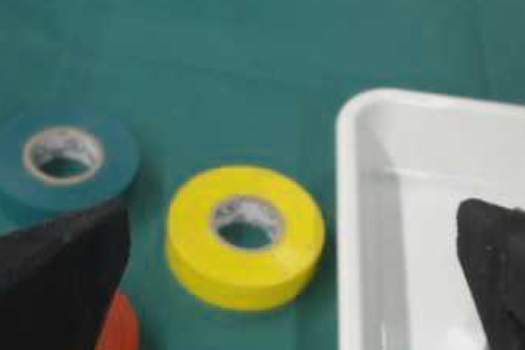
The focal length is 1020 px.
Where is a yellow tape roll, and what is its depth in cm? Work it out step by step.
Position in the image: (235, 278)
Edges: (167, 238), (323, 238)
Size in the image = 323 - 167 = 156 px
True size ~ 7.1 cm
Distance = focal length * true size / size in the image = 1020 * 7.1 / 156 = 46.4 cm
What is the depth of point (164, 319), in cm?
44.7
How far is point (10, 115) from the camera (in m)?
0.511
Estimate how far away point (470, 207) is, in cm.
14.8
